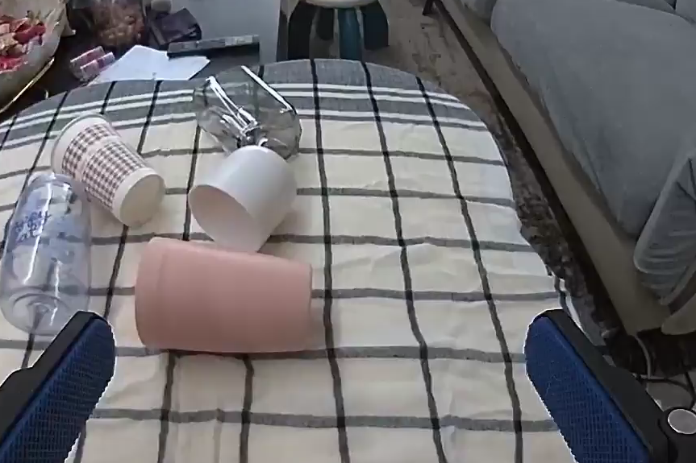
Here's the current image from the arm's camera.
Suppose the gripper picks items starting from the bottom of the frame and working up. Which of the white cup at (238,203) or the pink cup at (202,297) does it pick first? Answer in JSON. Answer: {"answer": "the pink cup"}
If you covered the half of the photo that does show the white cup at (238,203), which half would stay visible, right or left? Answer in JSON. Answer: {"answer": "right"}
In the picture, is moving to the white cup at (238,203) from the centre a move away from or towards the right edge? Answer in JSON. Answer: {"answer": "away from"}
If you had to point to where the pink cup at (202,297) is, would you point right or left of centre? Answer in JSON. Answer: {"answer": "left"}
